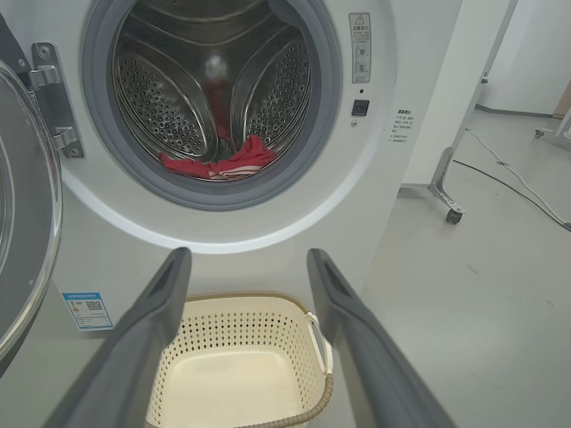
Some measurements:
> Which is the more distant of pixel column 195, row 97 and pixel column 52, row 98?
Pixel column 195, row 97
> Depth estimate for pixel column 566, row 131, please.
About 192.8 cm
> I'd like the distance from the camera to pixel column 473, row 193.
About 123.2 cm
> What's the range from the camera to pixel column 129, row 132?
About 36.0 cm
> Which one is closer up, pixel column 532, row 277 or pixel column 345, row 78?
Pixel column 345, row 78
